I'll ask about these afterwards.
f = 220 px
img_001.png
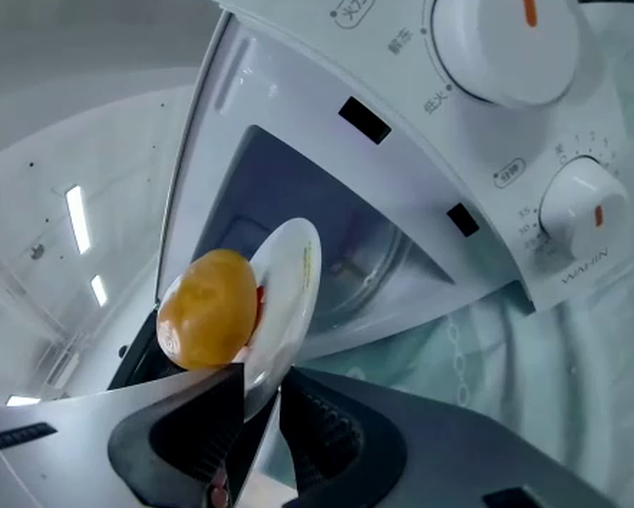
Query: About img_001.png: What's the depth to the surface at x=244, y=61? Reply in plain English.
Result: Its depth is about 7.2 cm.
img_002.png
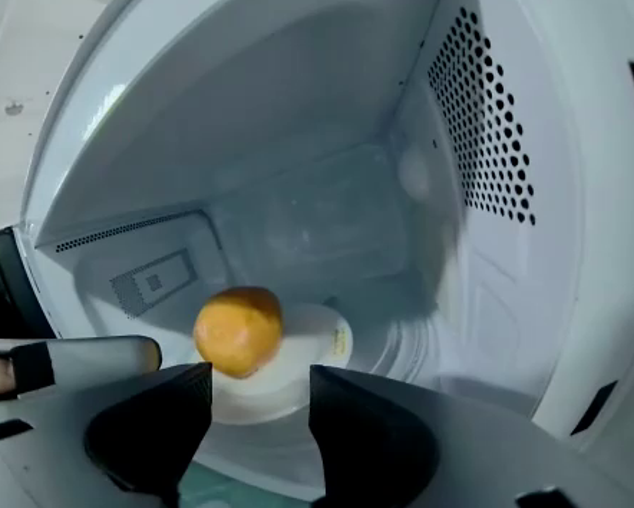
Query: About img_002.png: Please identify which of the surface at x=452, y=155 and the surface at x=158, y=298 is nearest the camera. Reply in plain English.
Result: That's the surface at x=452, y=155.
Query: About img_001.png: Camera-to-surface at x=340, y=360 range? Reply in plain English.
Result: Roughly 27.8 cm from the viewpoint.
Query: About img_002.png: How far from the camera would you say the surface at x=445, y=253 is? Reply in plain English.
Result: It's about 12.0 cm away.
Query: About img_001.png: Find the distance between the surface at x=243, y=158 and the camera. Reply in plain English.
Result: 11.4 cm, roughly.
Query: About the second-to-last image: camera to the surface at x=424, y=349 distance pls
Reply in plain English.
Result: It's roughly 19.6 cm from the lens.
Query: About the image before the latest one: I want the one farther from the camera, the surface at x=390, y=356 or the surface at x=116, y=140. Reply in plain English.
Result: It would be the surface at x=116, y=140.
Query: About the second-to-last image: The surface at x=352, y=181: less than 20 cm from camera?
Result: Yes.
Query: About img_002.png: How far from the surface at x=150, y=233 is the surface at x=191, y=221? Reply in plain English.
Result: ~7.7 cm
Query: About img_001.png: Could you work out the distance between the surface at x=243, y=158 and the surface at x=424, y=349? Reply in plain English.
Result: Approximately 22.2 cm.
